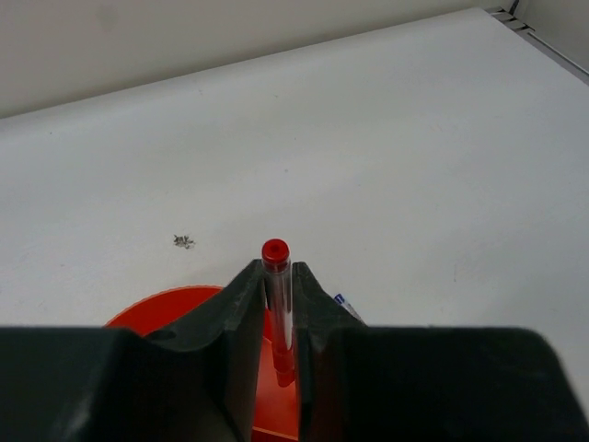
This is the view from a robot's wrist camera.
Operator: how far away is the spot at pixel 384,290 from the camera in this shot
Give it in cm.
Robot: 33.8
Operator: Give the depth of the spot at pixel 412,226 relative to the camera. Give it in cm.
Robot: 37.7
Operator: Which sits further from the lens, the spot at pixel 504,322 or the spot at pixel 368,61?
Robot: spot at pixel 368,61
Operator: Given the spot at pixel 218,172 and the spot at pixel 416,75, return the one farther from the camera.
Robot: spot at pixel 416,75
Operator: camera to the spot at pixel 140,416 distance pls
Give it in cm.
Robot: 3.8
Operator: Now find how far the spot at pixel 412,226 is from the spot at pixel 384,290. Give it in cm.
Robot: 8.2
Operator: What's the length of the vector from the spot at pixel 140,416 to the spot at pixel 218,172, in cm?
Robot: 38.3
